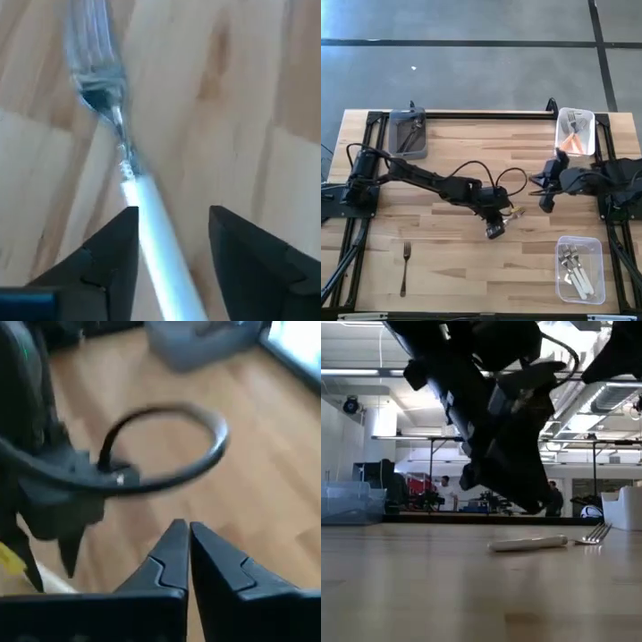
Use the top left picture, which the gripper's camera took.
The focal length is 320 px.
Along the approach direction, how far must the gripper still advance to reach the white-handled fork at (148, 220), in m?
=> Roughly 0.027m.
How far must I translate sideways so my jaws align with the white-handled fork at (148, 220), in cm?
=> 1.0cm left.
